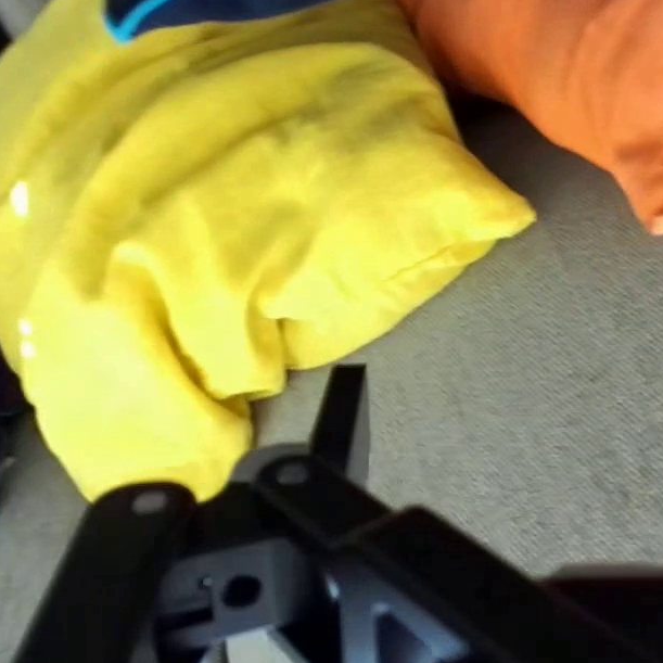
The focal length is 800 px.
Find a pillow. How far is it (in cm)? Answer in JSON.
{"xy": [202, 195], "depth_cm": 44.5}
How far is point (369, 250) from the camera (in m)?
0.447
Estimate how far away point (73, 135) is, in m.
0.499
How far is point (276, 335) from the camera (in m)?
0.479
